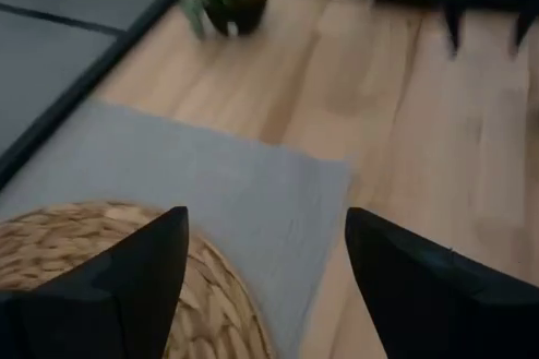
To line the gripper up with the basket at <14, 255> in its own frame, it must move 14.1 centimeters down.
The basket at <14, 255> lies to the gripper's left.
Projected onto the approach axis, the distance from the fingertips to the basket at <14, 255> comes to 19.0 centimeters.
